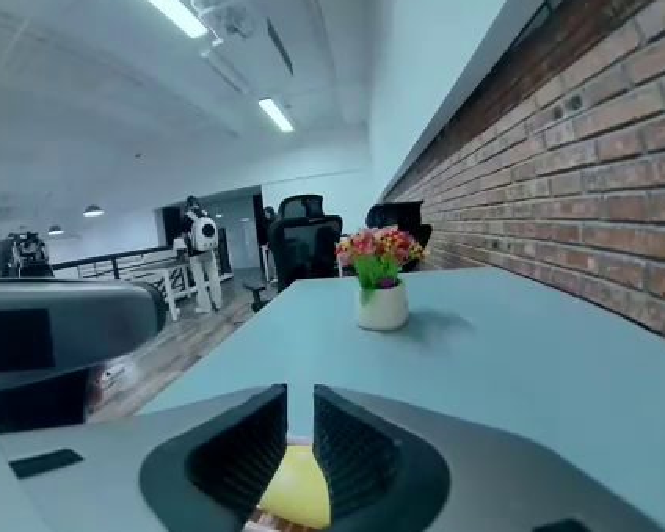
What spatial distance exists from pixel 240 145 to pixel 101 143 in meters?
3.035

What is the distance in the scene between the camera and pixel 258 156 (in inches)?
182.47

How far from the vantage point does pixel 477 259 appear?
1019mm

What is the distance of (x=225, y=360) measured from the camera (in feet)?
1.179

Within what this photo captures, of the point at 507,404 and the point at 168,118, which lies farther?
the point at 168,118

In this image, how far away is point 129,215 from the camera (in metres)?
4.331

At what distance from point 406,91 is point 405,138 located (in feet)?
1.103

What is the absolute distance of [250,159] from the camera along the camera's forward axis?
15.208ft

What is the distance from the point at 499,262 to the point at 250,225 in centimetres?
516.7

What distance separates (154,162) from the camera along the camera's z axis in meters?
4.308

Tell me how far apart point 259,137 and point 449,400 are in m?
5.475

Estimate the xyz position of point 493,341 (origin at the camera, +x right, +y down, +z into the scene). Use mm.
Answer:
(262, 120, 341)

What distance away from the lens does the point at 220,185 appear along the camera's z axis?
4688mm

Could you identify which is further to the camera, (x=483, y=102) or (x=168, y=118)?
(x=168, y=118)

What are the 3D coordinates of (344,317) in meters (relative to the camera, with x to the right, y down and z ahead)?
(0.027, 0.115, 0.518)

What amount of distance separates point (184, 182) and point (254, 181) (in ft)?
5.443

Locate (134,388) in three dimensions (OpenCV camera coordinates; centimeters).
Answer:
(-144.2, 91.5, 127.2)

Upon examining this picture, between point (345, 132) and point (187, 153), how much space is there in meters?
3.534

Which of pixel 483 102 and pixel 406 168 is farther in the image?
pixel 406 168

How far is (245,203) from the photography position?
510.1 cm

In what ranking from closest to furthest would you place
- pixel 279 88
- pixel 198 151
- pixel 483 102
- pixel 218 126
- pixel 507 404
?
pixel 507 404 < pixel 483 102 < pixel 279 88 < pixel 218 126 < pixel 198 151

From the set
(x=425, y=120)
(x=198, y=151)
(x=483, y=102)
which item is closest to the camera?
(x=483, y=102)

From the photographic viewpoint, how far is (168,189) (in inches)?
177.00
